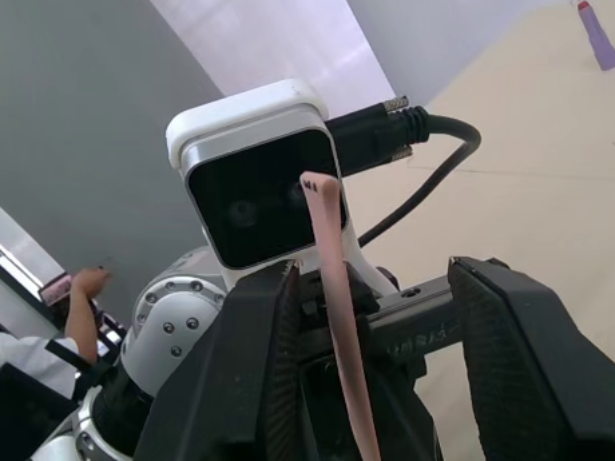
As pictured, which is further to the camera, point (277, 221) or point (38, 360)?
point (38, 360)

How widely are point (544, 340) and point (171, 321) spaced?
0.195 m

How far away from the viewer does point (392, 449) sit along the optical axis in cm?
11.2

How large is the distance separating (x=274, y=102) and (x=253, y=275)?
2.97 inches

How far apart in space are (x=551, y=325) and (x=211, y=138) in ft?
0.336

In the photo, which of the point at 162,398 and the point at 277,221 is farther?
the point at 277,221

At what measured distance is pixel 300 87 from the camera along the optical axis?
0.156 metres

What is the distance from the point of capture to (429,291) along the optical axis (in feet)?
0.503

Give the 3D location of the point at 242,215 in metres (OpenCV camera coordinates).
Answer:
(-0.019, -0.004, 0.153)

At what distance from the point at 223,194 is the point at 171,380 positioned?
87 mm

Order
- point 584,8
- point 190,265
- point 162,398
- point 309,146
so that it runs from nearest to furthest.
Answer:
point 162,398, point 309,146, point 190,265, point 584,8

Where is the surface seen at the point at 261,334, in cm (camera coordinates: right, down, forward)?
(-0.6, 1.4, 7.0)

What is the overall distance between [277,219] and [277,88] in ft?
0.128

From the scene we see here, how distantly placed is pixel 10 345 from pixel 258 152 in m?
1.109

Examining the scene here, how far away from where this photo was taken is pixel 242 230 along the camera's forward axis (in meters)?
0.155

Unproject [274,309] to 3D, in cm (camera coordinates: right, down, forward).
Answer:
(-0.5, 1.1, 7.6)

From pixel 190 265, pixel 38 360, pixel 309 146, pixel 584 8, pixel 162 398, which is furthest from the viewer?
pixel 38 360

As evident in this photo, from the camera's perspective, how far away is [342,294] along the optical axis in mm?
109

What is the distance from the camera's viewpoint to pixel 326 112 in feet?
0.522

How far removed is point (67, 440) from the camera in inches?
11.89

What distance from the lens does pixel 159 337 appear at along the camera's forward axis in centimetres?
24.3

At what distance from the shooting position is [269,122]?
0.477ft
